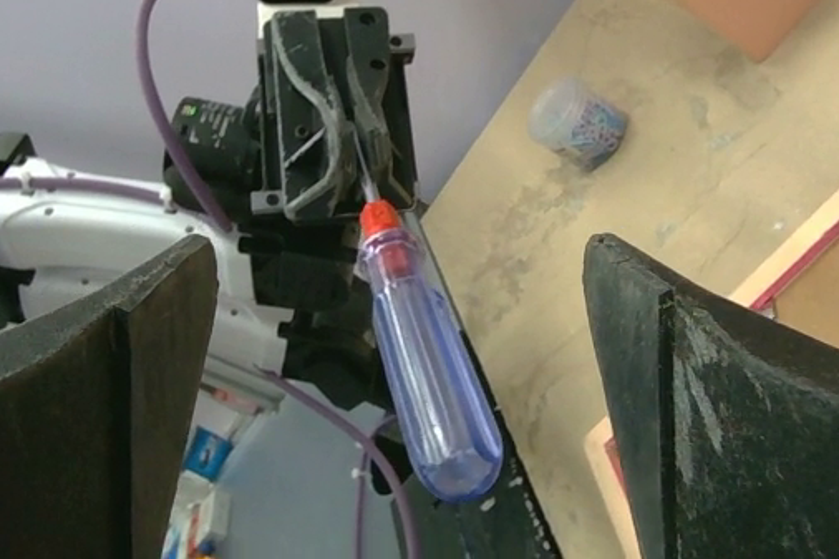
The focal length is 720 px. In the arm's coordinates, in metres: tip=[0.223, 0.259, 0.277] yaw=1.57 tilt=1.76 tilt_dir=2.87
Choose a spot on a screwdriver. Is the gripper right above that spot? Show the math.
Screwdriver: pixel (450, 432)
Where the gripper would land: right of the picture
Offset right in the picture ≈ -0.019 m
Offset up in the picture ≈ -0.022 m
Picture right, in the arm's axes = (cos(yaw), sin(yaw)) = (cos(1.57), sin(1.57)) = (0.001, 1.000)
Picture up, in the arm's axes = (-sin(yaw), cos(yaw)) = (-1.000, 0.001)
Move = offset right · picture right + offset up · picture up = -0.019 · (0.001, 1.000) + (-0.022) · (-1.000, 0.001) = (0.022, -0.019) m
New position = tip + move = (0.223, 0.259) + (0.022, -0.019) = (0.245, 0.240) m
Length of the move = √(0.022² + (-0.019)²) = 0.029 m
Lined up (within 0.02 m)? 0.029 ≥ 0.02, so no
